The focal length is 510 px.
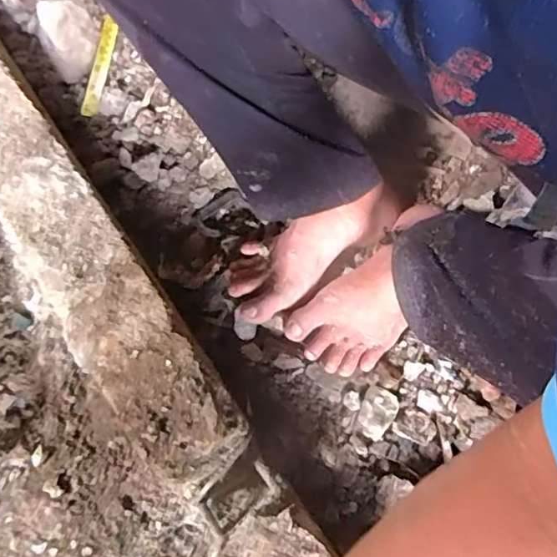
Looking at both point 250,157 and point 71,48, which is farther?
point 71,48

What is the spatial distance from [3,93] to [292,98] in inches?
12.09

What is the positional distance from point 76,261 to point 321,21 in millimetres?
304

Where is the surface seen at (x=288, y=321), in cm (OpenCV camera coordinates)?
(1.2, 4.3, 55.5)

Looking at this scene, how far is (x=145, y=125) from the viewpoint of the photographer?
60.1 cm

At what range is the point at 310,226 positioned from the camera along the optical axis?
1.811 feet

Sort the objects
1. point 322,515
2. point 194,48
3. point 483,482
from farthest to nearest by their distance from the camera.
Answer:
point 322,515 > point 194,48 > point 483,482

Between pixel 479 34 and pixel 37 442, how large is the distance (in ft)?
1.612

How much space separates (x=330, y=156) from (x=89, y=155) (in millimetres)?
295

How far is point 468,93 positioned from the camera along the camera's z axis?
0.268 metres

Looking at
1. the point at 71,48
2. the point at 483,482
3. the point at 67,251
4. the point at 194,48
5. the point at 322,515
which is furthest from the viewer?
the point at 71,48

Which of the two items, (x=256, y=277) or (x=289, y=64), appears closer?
(x=289, y=64)

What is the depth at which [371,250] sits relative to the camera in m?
0.590

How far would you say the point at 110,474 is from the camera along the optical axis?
0.473 meters

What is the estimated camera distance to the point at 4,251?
1.816ft

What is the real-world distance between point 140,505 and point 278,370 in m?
0.178

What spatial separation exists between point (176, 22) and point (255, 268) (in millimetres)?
273

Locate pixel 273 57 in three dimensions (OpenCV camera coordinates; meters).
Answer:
(-0.004, -0.196, 0.435)

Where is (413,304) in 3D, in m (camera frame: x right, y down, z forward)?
(0.137, 0.023, 0.512)

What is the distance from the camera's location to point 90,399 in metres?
0.497

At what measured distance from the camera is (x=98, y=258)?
0.474m

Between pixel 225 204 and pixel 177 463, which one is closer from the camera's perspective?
pixel 177 463

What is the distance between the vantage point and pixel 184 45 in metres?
0.422
